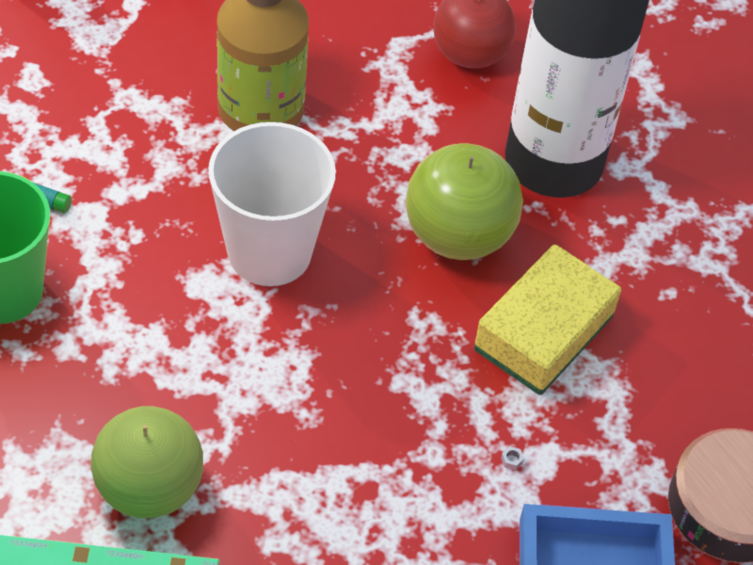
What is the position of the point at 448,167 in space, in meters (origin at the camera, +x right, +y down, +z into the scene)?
(0.050, -0.080, 1.228)

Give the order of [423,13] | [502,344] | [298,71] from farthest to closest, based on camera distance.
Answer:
[423,13] > [298,71] > [502,344]

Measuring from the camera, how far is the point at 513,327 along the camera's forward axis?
47.25 inches

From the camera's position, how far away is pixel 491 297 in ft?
4.127

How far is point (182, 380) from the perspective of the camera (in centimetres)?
119.9

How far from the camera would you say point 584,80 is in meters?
1.212

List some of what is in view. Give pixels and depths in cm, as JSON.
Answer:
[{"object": "nut", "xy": [515, 453], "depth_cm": 117.9}]

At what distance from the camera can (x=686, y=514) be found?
1135 mm

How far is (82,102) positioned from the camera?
1339 millimetres

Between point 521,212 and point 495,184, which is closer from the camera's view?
point 495,184

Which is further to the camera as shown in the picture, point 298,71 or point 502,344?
point 298,71

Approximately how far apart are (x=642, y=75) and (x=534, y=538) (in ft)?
1.438

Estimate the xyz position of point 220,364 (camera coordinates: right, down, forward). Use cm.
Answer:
(-10.6, 5.6, 120.8)

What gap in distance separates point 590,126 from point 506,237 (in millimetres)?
100

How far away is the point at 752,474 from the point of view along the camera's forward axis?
114.5 centimetres

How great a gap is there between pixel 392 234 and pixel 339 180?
62mm

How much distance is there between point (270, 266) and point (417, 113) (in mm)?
205

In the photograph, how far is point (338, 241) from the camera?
1278mm
